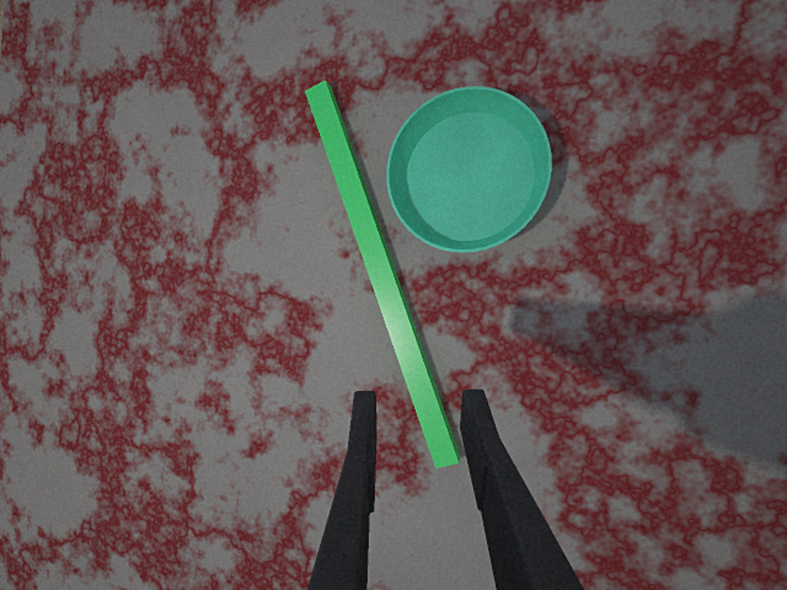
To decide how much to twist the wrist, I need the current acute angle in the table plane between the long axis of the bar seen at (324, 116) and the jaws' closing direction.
about 71°
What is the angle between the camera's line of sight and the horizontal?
about 74°
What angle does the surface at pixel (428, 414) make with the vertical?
about 90°
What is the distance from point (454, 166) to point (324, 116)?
about 3.7 in
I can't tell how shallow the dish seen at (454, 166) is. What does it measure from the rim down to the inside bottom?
about 0.7 in
